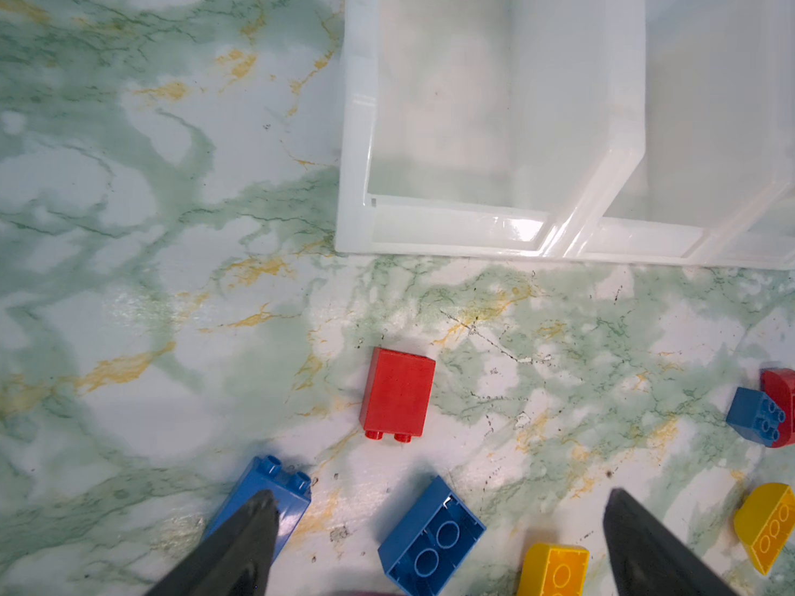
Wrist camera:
Q: If x runs from the photo's left edge rightward, is the blue brick near (425,549)'s x minus the yellow brick near (554,564)'s x negative?
A: Yes.
Q: Suppose the yellow brick near (554,564) is to be moved into the blue brick near (425,549)'s column of the photo. Is the needed shift toward the right?
A: No.
Q: With a dark bar growing down from the image's top, would the blue brick near (425,549) stay uncovered longer than the red lego near (400,378)?
A: Yes.
